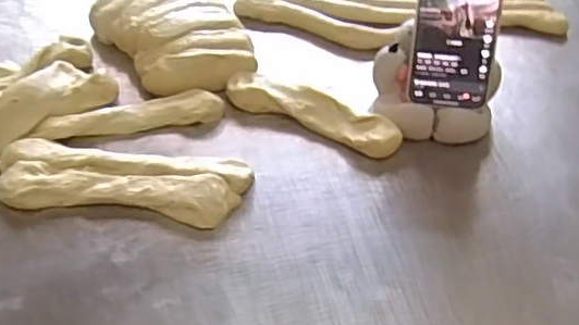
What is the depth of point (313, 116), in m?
0.58
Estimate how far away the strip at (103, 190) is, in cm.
51.3
